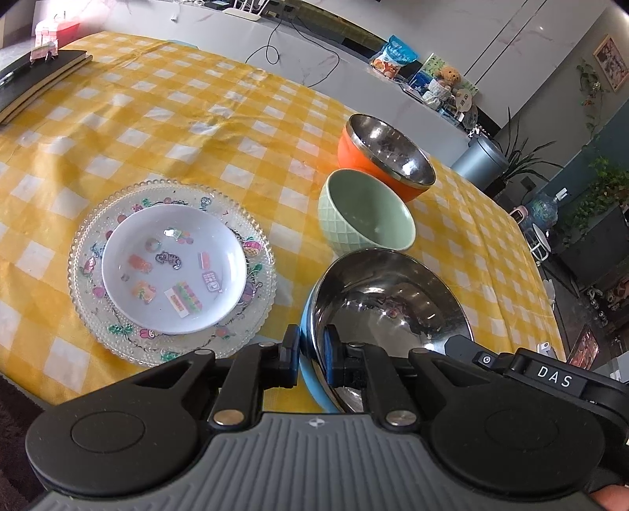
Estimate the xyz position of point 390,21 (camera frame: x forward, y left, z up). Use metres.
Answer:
(1.171, -0.411, 1.330)

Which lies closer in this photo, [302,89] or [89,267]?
[89,267]

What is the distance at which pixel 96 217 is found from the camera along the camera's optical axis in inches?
6.49

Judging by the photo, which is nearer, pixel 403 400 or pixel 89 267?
pixel 403 400

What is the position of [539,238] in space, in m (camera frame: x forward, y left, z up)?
(1.693, -1.649, 0.182)

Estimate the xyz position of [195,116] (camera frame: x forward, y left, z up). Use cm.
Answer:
(29.7, 14.3, 17.4)

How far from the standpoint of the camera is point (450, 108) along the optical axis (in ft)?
4.743

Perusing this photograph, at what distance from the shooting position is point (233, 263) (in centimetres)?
19.4

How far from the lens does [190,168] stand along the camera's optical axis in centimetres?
25.1

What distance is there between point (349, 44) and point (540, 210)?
1.872 m

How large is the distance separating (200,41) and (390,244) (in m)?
1.537

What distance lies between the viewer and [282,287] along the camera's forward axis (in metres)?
0.228

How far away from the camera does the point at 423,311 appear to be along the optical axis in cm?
19.8

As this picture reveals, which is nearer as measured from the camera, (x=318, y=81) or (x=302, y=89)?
(x=302, y=89)

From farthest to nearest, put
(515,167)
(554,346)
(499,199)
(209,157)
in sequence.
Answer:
(499,199) > (515,167) > (554,346) > (209,157)

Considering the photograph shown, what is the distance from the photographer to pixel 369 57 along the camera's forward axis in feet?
4.602

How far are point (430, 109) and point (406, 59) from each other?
33.3 centimetres

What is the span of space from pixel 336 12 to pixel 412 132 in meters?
0.830

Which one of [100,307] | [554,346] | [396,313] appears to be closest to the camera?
[100,307]

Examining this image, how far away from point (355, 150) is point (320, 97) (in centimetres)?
27.9

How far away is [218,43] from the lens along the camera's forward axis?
1122 mm

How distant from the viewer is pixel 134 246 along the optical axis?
0.553 feet

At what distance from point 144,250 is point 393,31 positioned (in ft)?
5.720
